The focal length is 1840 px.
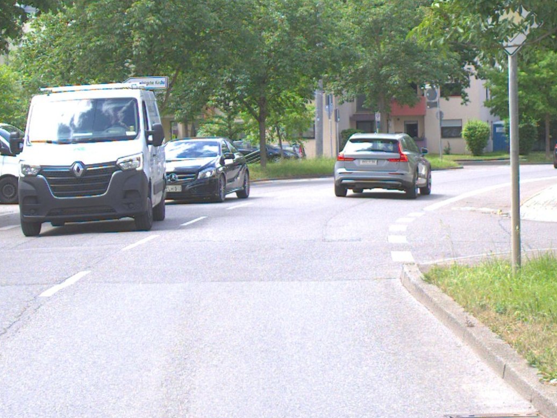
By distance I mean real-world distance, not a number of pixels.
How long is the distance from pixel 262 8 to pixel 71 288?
41.1m

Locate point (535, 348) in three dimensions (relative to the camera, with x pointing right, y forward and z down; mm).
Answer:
(1651, 11945, 888)

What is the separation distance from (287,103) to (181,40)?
17.8 meters

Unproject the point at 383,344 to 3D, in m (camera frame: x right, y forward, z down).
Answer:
(0.76, 13.35, 0.97)

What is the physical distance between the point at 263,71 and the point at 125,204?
3017 cm

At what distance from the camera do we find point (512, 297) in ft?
49.4

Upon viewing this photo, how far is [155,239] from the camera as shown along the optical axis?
84.5 feet

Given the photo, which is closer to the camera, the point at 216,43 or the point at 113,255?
the point at 113,255

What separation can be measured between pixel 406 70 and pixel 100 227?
5257 cm

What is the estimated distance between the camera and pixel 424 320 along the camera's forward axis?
15.0 m

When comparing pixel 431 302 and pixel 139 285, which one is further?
pixel 139 285

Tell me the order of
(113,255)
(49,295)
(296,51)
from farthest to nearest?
(296,51) > (113,255) > (49,295)

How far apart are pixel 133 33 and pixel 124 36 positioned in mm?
476

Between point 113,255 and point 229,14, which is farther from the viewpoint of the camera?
point 229,14

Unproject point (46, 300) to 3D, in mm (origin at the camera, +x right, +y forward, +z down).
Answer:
(-2127, 16870, 834)

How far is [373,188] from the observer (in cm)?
4106

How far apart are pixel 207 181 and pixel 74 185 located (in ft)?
37.0

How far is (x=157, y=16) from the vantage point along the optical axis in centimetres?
5295

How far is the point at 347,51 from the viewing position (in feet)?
221

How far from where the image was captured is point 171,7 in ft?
174

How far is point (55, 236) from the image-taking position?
27314 mm

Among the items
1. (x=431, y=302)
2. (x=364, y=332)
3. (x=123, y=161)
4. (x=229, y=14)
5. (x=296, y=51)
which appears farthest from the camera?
(x=296, y=51)

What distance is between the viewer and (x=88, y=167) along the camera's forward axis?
27.9 meters
